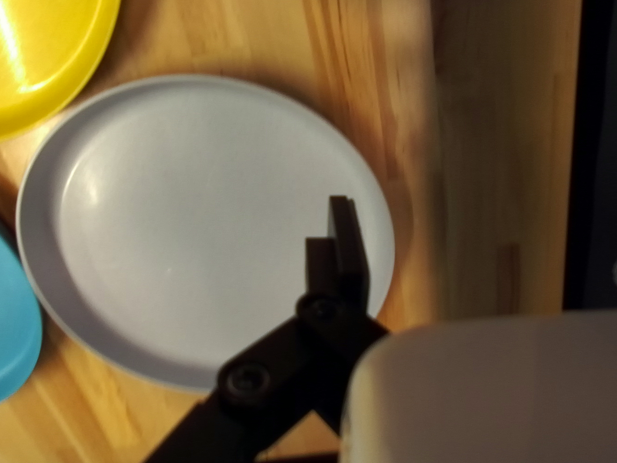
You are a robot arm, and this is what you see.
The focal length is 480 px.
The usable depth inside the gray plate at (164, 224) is 19 millimeters.
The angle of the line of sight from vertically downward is 29 degrees.
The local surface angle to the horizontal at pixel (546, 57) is 0 degrees.
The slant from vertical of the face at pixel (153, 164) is 89 degrees.
